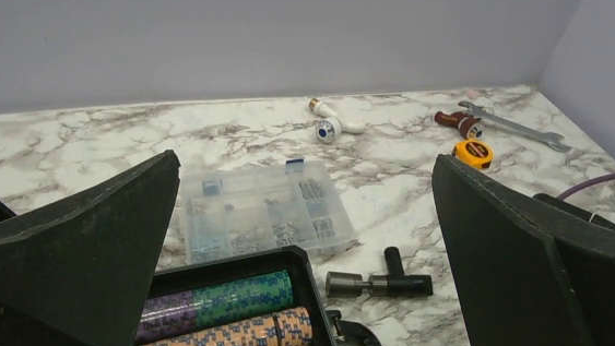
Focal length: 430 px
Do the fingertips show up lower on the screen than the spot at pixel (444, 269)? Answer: Nope.
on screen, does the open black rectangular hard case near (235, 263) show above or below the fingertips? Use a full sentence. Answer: In the photo, the open black rectangular hard case near (235, 263) is below the fingertips.
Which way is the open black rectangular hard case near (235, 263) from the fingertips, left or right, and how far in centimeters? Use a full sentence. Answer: To line the gripper up with the open black rectangular hard case near (235, 263), it needs to move 9.0 cm left.
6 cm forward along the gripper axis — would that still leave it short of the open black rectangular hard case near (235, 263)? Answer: yep
